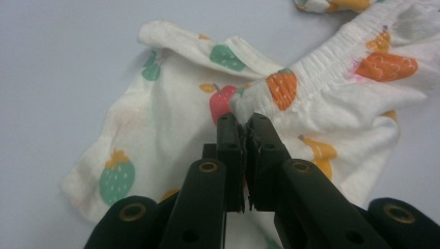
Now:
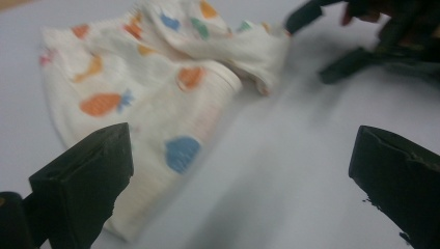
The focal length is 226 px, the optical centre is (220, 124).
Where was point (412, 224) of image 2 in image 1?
on the gripper
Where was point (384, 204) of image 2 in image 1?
on the gripper
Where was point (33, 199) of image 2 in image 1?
on the gripper
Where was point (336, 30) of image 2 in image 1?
out of view
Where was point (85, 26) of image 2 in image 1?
out of view
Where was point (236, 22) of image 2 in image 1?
out of view
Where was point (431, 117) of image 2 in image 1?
out of view
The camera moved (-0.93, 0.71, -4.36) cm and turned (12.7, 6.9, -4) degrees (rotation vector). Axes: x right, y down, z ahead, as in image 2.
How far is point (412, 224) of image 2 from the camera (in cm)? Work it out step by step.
Same point in image 1: it moves with the camera, so can't triangulate
Depth by eye ≈ 6.5 cm
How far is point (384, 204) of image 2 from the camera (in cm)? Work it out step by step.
Same point in image 1: it moves with the camera, so can't triangulate
Depth by eye ≈ 7.3 cm
